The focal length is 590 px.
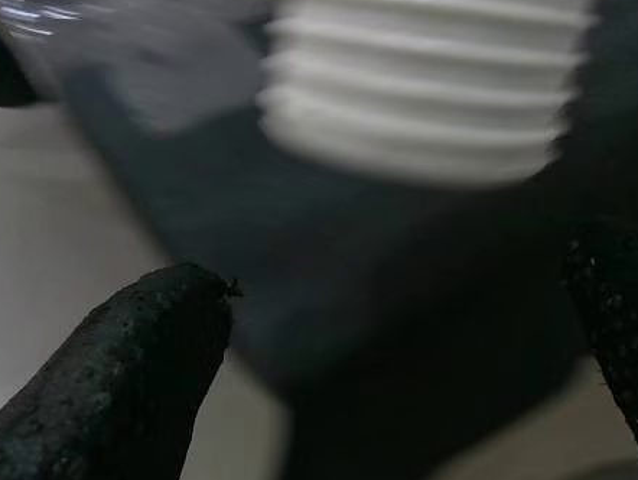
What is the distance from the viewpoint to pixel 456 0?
0.277 ft

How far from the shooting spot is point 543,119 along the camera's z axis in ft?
0.33

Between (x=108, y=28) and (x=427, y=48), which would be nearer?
(x=427, y=48)

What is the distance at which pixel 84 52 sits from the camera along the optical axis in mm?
229

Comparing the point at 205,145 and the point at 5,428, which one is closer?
the point at 5,428

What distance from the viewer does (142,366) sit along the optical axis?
71 millimetres

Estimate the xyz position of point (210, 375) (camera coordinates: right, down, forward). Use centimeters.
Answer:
(-1.7, 2.2, 9.5)

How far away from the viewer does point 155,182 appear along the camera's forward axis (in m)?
0.20

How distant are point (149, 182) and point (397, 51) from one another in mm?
132

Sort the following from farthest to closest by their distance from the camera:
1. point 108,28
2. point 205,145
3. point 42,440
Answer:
point 108,28 > point 205,145 > point 42,440

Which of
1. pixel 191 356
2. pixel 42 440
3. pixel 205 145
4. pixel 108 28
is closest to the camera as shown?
pixel 42 440

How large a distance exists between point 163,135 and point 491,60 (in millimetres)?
139

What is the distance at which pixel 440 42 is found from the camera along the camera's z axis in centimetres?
8.7

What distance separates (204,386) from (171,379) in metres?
0.02

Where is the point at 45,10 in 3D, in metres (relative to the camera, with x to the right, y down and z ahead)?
(-0.111, -0.093, 0.245)

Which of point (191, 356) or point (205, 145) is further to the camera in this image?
point (205, 145)

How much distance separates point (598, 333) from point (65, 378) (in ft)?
0.23

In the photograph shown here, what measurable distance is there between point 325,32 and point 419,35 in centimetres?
1.6

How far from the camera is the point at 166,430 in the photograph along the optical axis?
0.249 ft

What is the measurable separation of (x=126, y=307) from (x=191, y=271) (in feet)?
0.05

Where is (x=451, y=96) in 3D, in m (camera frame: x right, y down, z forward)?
(0.021, -0.023, 0.092)

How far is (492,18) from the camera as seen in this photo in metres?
0.09

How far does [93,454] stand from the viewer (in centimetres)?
6.1
